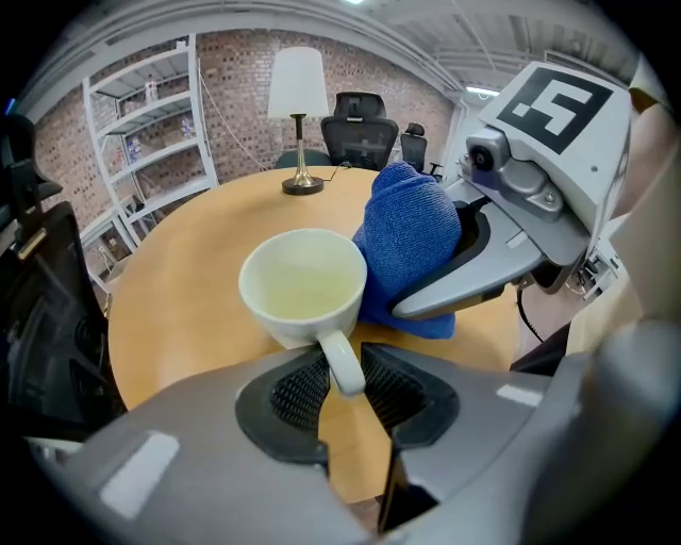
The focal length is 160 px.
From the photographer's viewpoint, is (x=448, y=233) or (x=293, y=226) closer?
(x=448, y=233)

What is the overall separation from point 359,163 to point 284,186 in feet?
2.742

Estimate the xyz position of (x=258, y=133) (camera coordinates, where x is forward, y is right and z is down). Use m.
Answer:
(1.463, -1.018, -1.625)

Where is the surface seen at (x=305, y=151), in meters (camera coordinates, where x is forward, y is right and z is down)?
(1.032, -0.274, -0.873)

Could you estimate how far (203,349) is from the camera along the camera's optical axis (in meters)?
0.133

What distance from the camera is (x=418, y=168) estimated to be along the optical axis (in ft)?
7.091

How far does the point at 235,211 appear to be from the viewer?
13.96 inches

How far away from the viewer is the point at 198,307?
16.8 cm

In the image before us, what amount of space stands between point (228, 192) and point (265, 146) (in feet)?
5.886

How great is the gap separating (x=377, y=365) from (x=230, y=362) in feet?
0.487

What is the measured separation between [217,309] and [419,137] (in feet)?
9.798

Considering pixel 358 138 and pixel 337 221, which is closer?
pixel 337 221

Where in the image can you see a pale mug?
[303, 284]

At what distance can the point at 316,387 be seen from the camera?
0.259 ft

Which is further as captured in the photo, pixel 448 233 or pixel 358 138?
pixel 358 138

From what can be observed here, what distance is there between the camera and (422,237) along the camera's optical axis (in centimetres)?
9.1

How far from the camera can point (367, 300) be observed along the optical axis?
0.124 m

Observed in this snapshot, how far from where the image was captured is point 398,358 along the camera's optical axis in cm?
7.3
